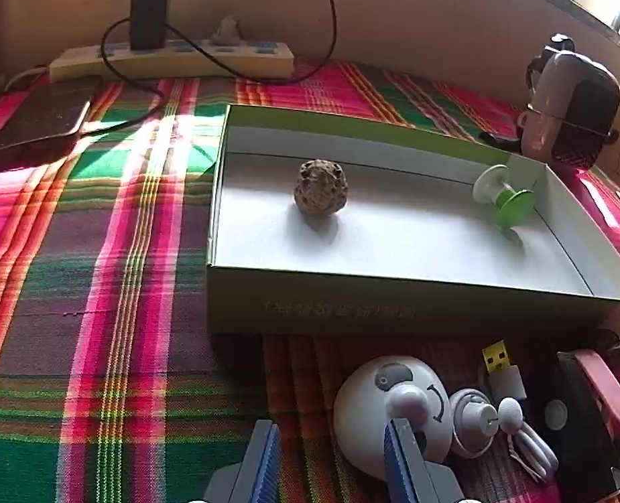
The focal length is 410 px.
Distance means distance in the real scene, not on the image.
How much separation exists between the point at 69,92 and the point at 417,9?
0.434 meters

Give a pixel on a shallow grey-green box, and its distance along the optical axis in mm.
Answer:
[397,300], 152 mm

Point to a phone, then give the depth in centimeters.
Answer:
(41, 122), 25.1 centimeters

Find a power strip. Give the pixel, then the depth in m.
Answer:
(170, 59), 0.366 m

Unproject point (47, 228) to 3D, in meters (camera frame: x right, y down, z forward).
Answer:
(-0.138, -0.018, 0.188)

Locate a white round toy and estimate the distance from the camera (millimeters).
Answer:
(385, 407), 123 millimeters

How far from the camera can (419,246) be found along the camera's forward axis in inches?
8.74

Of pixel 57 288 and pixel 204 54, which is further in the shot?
pixel 204 54

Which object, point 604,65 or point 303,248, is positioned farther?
point 604,65

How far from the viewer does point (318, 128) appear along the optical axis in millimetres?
255

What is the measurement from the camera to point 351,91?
41.9cm

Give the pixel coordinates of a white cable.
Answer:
[524,441]

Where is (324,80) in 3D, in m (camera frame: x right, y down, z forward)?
(0.014, -0.193, 0.434)

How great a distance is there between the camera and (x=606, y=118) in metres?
0.339

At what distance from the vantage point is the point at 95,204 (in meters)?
0.206

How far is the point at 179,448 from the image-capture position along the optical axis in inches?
4.69

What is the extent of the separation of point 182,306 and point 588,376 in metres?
0.180

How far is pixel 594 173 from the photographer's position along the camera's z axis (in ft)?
1.480

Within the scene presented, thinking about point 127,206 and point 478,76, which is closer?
point 127,206

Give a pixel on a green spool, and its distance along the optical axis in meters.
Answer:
(506, 195), 0.250 meters

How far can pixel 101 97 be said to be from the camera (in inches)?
12.88

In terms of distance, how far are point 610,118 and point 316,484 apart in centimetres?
45.0

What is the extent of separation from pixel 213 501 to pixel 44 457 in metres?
0.077
